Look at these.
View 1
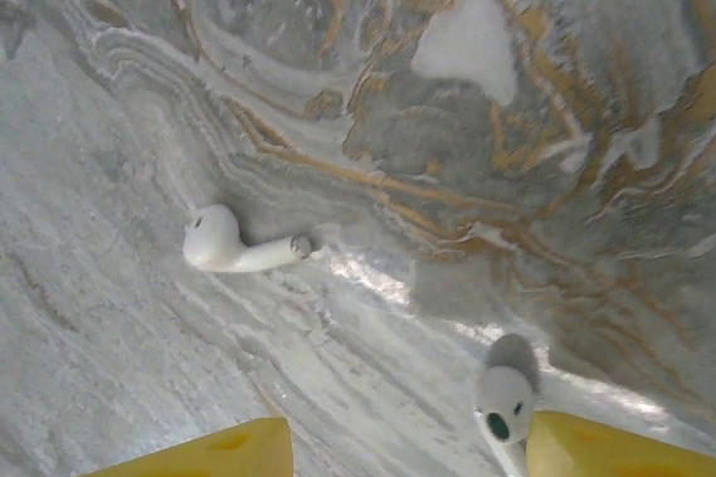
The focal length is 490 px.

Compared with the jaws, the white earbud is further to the left in the image.
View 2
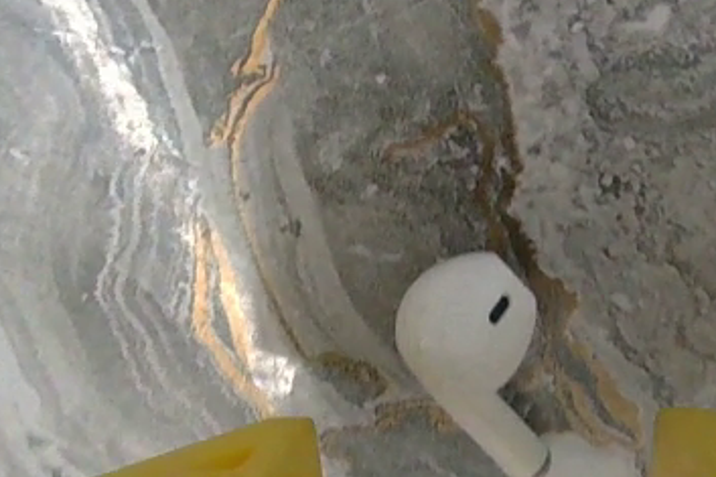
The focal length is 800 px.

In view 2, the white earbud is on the right.
